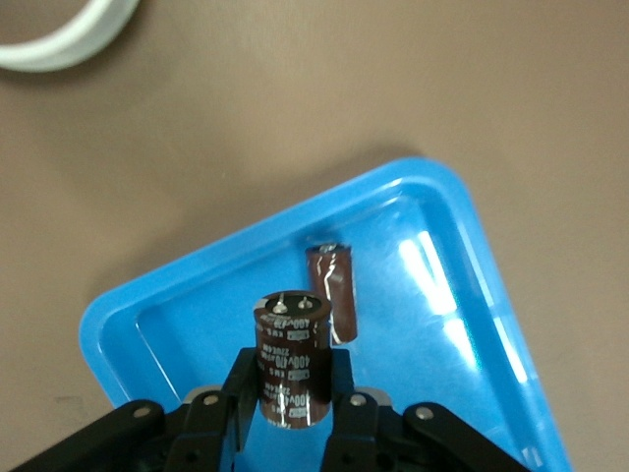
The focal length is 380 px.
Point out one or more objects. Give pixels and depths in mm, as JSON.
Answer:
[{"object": "electrolytic capacitor", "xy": [289, 362], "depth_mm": 138}]

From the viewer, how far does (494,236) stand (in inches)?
10.09

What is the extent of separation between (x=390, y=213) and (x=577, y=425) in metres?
0.22

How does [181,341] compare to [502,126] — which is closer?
[502,126]

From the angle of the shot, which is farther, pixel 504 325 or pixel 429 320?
pixel 429 320

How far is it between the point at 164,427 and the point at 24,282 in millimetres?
228

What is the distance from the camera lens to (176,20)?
0.23 m

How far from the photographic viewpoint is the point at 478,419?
0.28 m

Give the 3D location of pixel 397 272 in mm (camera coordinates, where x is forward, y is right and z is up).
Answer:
(261, 55, -22)

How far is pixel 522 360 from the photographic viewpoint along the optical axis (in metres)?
0.24

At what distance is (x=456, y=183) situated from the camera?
0.22 metres

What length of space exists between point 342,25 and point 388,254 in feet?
0.48

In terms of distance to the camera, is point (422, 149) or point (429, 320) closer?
point (422, 149)

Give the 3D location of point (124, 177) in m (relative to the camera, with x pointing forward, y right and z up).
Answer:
(0.252, -0.128, 0.042)

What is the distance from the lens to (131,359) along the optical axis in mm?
262

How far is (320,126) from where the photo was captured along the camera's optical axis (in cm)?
24.4

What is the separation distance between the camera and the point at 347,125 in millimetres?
244

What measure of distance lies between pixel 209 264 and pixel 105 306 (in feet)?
0.24
